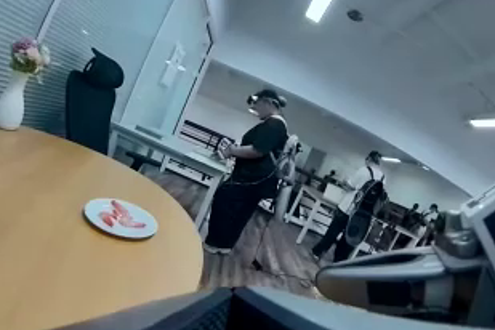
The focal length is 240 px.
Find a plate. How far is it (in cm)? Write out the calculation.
Position in the image: (120, 218)
Edges: (83, 206), (156, 231)
Size in the image = √((156 - 83)² + (231 - 206)²) = 77 px
Physical size ≈ 15.6 cm
Distance from the camera = focal length × physical size / size in the image = 240 × 15.6 / 77 = 48.6 cm
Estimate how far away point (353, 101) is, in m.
3.768
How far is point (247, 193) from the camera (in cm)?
199.6
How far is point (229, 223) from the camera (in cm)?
206.7
